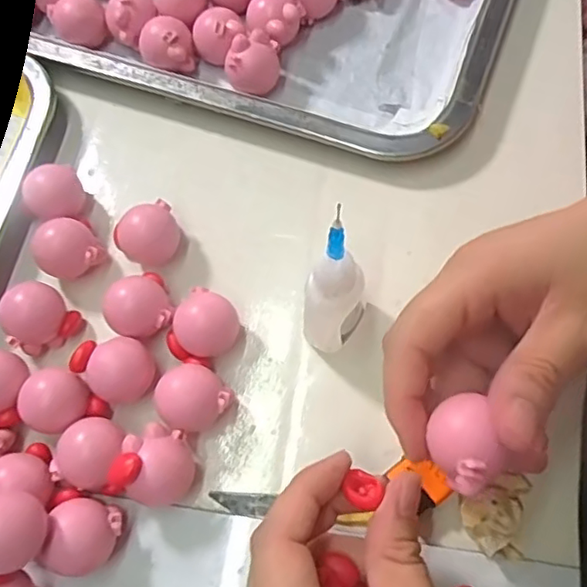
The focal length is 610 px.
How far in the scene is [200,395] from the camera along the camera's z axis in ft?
0.859

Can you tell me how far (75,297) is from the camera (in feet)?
0.999

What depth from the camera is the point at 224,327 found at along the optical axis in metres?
0.276

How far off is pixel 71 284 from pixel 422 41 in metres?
0.237

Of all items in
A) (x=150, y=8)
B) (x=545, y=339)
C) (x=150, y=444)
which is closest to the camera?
(x=545, y=339)

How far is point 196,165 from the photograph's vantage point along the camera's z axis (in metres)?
0.332

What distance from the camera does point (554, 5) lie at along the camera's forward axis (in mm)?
354

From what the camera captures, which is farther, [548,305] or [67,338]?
[67,338]

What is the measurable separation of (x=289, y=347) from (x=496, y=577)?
12.9 cm

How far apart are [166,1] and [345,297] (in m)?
0.211

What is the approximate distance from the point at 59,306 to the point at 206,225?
83 mm

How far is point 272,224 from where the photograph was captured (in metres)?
0.317

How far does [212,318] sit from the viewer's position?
273 mm

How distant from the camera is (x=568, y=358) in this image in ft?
0.647

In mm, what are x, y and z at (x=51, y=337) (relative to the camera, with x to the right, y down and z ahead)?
(-115, 21, 289)

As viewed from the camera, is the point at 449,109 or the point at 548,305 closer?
the point at 548,305

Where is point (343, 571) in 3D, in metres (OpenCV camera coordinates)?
(0.017, 0.097, 0.213)

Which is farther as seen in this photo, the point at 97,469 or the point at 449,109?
the point at 449,109

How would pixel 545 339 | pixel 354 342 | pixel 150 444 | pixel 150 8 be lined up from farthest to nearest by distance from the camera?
1. pixel 150 8
2. pixel 354 342
3. pixel 150 444
4. pixel 545 339

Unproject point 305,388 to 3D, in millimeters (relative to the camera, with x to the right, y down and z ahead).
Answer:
(6, 44, 281)

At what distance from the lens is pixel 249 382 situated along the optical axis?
0.930ft

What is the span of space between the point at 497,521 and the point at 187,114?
258 mm

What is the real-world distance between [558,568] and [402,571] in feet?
0.297
